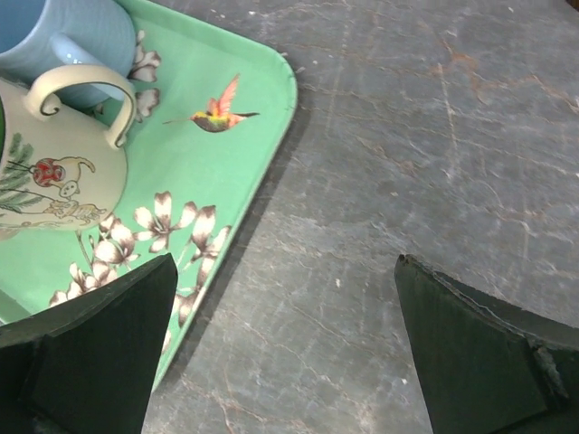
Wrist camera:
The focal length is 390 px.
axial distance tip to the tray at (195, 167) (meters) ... 0.151
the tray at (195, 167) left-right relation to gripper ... left
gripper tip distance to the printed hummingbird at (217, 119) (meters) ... 0.201
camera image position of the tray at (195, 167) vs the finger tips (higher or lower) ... higher
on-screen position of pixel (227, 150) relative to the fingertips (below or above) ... above
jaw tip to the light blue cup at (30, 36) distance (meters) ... 0.252
